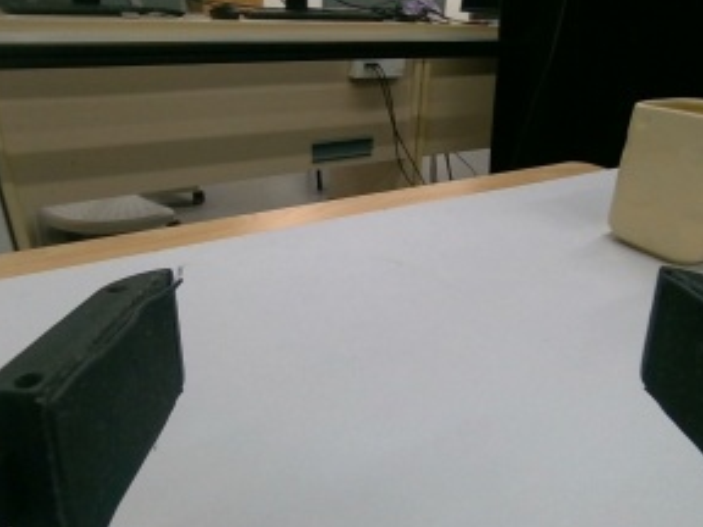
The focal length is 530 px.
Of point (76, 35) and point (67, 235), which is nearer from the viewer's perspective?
point (76, 35)

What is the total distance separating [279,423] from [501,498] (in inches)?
3.88

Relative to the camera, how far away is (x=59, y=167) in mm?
1273

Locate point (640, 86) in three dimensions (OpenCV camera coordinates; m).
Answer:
(0.672, -0.411, 1.217)

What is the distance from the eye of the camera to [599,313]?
0.330m

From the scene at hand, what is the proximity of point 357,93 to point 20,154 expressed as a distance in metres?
0.890

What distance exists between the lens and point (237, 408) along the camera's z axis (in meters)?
0.246

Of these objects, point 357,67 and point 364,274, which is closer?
point 364,274

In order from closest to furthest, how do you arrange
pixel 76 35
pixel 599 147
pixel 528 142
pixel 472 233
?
pixel 472 233, pixel 76 35, pixel 599 147, pixel 528 142

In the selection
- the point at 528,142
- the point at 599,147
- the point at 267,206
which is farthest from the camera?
the point at 267,206

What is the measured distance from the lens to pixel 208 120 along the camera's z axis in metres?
1.394

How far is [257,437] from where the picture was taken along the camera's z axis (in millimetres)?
230

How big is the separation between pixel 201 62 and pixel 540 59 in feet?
2.891

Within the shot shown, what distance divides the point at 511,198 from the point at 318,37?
101.7 centimetres

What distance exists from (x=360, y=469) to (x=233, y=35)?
128.4 cm

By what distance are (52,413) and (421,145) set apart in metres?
1.736

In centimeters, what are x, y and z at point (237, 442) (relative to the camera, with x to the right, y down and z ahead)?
(-4.8, 7.7, 22.7)

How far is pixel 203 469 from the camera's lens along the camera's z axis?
0.214 metres

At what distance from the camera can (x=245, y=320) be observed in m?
0.314

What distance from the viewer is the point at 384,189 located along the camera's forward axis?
6.217 ft

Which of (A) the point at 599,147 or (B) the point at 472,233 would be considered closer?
(B) the point at 472,233

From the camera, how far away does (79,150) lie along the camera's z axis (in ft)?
4.184

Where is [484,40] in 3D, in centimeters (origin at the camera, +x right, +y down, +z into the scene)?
(34.6, -58.0, 136.8)
